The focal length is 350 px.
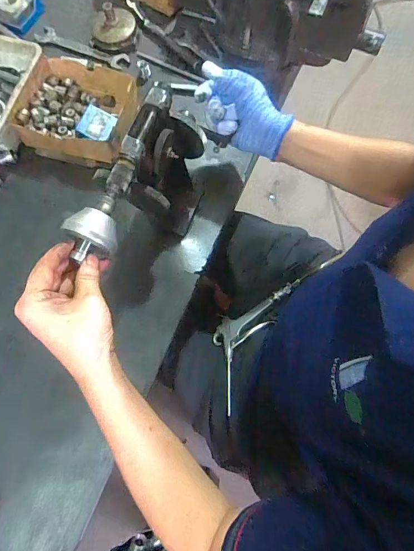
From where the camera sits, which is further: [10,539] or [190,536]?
[10,539]

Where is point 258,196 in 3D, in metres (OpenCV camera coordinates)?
(0.180, -0.273, 1.229)

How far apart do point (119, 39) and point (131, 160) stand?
39.2 centimetres

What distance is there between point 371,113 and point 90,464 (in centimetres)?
161.6

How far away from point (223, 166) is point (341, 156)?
0.606 feet

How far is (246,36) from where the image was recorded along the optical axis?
23.28 inches

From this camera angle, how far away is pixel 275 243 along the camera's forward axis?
0.643m

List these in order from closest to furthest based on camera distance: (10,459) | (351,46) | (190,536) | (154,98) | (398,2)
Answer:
1. (190,536)
2. (154,98)
3. (10,459)
4. (351,46)
5. (398,2)

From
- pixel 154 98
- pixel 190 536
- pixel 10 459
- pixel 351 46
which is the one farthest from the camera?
pixel 351 46

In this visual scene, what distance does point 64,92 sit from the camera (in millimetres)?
580

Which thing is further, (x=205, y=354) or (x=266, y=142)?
(x=205, y=354)

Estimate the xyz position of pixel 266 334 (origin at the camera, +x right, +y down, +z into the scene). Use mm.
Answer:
(101, 99, 585)

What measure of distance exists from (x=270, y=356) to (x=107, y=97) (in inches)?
19.80

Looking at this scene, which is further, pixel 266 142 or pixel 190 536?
pixel 266 142

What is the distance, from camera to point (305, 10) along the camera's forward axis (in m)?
0.543

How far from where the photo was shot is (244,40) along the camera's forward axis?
0.597m

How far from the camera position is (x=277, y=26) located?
1.866 feet

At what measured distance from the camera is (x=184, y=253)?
0.516 m

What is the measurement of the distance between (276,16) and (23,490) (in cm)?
74.7

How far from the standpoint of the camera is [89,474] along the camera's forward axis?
0.427m

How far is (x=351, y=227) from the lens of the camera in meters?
1.119

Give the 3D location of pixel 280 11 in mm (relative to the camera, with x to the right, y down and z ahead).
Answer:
(112, -399, 548)

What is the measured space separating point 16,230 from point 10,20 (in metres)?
0.392
